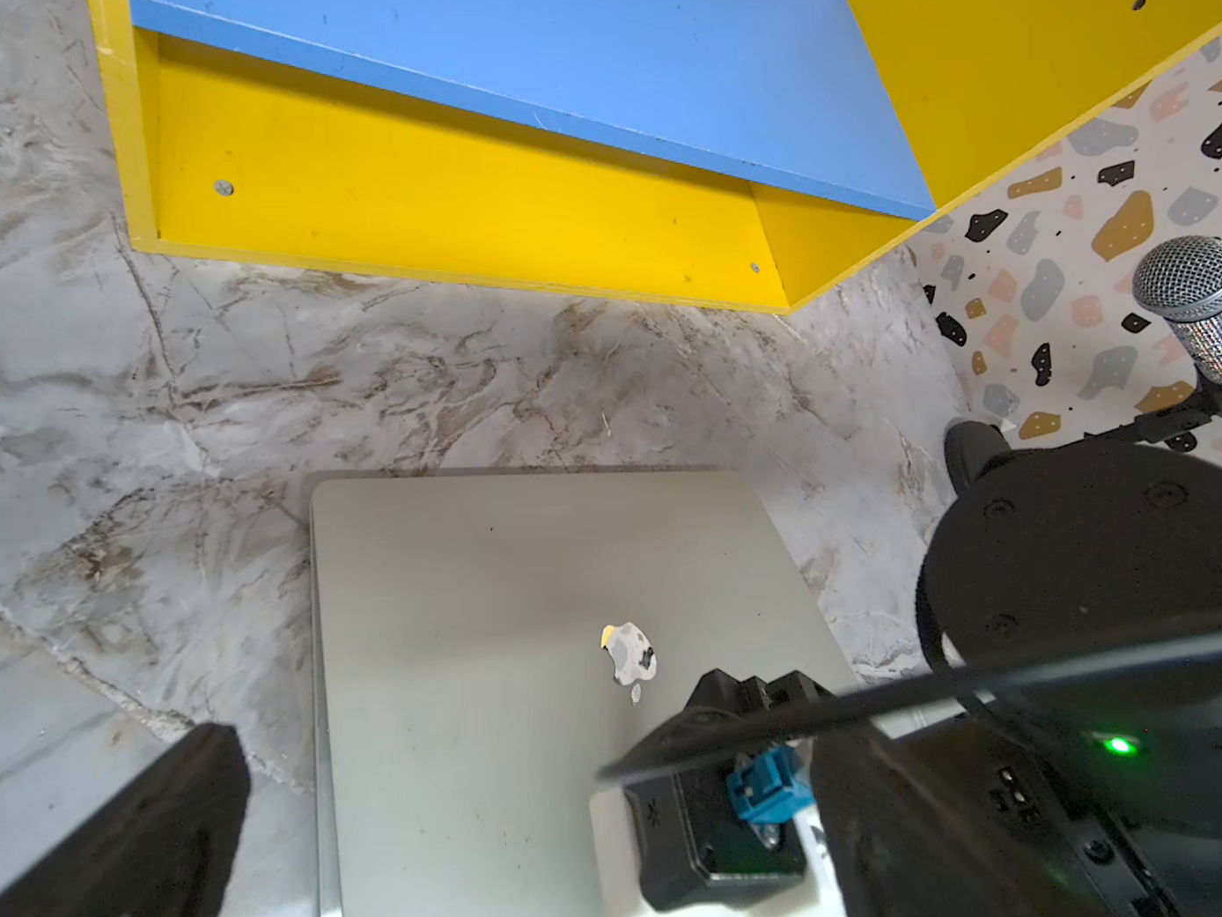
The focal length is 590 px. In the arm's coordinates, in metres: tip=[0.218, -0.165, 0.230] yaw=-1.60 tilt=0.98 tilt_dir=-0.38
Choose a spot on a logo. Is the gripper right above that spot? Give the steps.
Logo: pixel (630, 654)
Spot straight below the gripper: (313, 715)
Error right in the picture ≈ 0.174 m
Error up in the picture ≈ 0.029 m
Picture right, in the arm's axes = (cos(yaw), sin(yaw)) = (cos(-1.60), sin(-1.60)) = (-0.029, -1.000)
Picture up, in the arm's axes = (-sin(yaw), cos(yaw)) = (1.000, -0.029)
Move = error right × picture right + error up × picture up = 0.174 × (-0.029, -1.000) + 0.029 × (1.000, -0.029) = (0.024, -0.175) m
Target = tip + move = (0.218, -0.165) + (0.024, -0.175) = (0.242, -0.340) m
Distance to move = √(0.024² + (-0.175)²) = 0.177 m
Lined up (within 0.02 m)? 0.177 ≥ 0.02, so no
